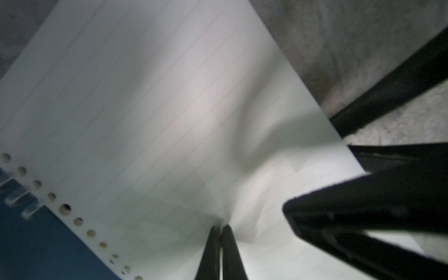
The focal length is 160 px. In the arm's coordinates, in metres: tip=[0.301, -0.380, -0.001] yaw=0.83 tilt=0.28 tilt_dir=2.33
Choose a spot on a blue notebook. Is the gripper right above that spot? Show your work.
Blue notebook: pixel (37, 242)
Going straight down, the gripper lands at: (221, 231)
Gap right in the image ≈ -0.102 m
Gap up in the image ≈ 0.002 m
Image right, in the arm's axes = (cos(yaw), sin(yaw)) = (cos(0.83), sin(0.83)) = (0.675, 0.738)
Image up, in the arm's axes = (-sin(yaw), cos(yaw)) = (-0.738, 0.675)
Move = gap right · image right + gap up · image up = -0.102 · (0.675, 0.738) + 0.002 · (-0.738, 0.675) = (-0.070, -0.074) m
Goal = tip + move = (0.301, -0.380) + (-0.070, -0.074) = (0.231, -0.454) m
Length of the move = √((-0.070)² + (-0.074)²) = 0.102 m
Lined up (within 0.02 m)? 0.102 ≥ 0.02, so no
